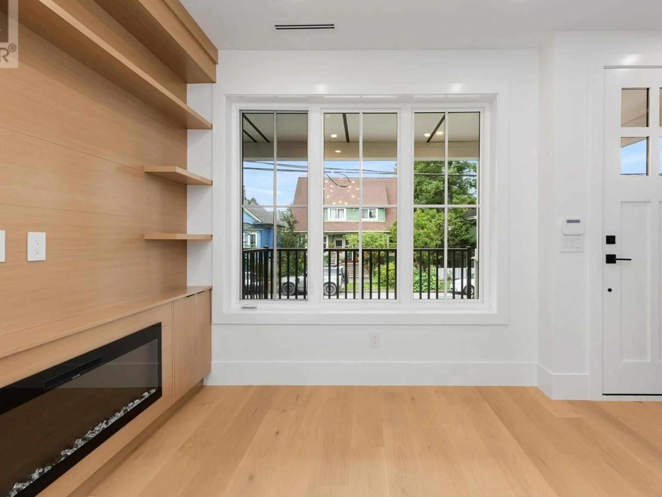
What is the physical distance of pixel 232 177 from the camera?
3.16 m

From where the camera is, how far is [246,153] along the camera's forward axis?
128 inches

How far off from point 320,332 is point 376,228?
3.14ft

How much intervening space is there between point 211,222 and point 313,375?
144cm

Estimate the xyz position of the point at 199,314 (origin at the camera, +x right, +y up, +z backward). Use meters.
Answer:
(-0.95, -0.48, -2.86)

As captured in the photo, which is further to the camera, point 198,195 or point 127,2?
point 198,195

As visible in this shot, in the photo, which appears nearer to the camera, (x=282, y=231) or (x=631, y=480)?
(x=631, y=480)

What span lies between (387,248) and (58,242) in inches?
86.2

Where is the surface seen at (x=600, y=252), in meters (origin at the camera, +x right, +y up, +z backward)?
(1.94, -0.03, -2.64)

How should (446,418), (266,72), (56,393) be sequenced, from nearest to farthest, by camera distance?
(56,393) → (446,418) → (266,72)

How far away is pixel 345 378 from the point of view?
3.01 metres

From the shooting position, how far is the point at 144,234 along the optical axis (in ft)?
8.11

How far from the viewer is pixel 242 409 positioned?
2.63 metres

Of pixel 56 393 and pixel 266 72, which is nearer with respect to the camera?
pixel 56 393

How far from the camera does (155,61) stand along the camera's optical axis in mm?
2557

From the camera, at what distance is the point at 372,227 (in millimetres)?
3178

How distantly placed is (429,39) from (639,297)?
7.89 ft

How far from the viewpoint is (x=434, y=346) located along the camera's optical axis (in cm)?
298

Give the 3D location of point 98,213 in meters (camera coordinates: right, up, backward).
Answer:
(-1.19, 0.18, -2.04)

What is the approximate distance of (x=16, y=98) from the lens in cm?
155

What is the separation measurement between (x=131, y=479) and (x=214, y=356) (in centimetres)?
123

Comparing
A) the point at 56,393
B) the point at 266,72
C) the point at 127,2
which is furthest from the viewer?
the point at 266,72

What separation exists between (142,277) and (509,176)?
2.70 meters
